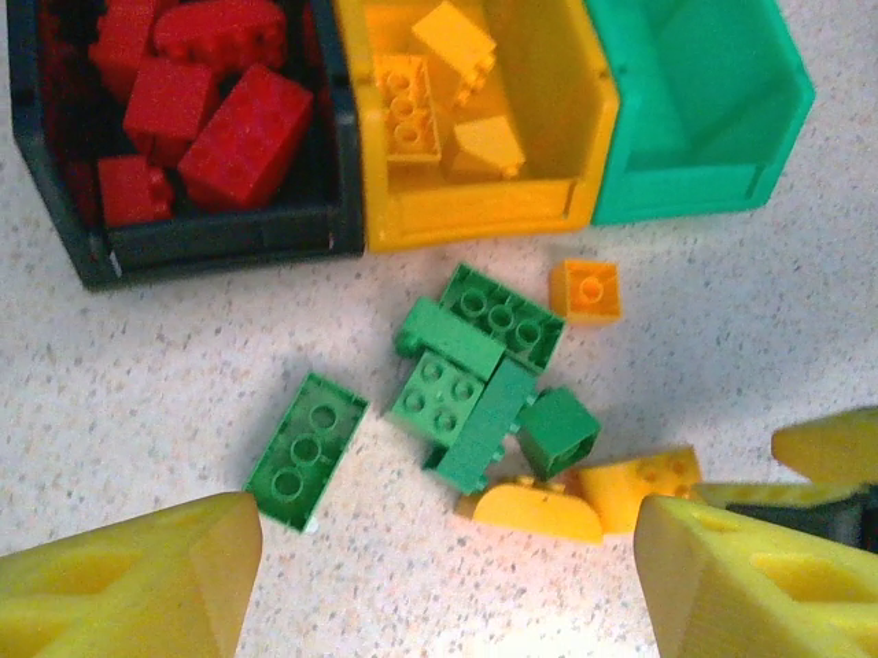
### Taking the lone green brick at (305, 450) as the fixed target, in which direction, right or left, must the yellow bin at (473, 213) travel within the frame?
Left

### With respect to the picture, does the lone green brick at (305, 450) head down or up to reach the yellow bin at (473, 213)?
Up

